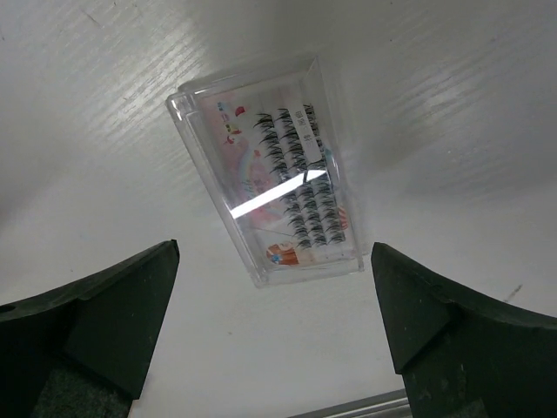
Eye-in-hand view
What depth would a depth sensor at the camera report for the sachet @ 270,178? Round it.
Approx. 17 cm
For pixel 52,301 and pixel 117,50, which is farther from the camera?
Pixel 117,50
How far away from the viewer does pixel 157,369 sit? Round it.
Approx. 28 cm
Along the viewing direction, how far away is pixel 178,376? Round it.
Approx. 28 cm
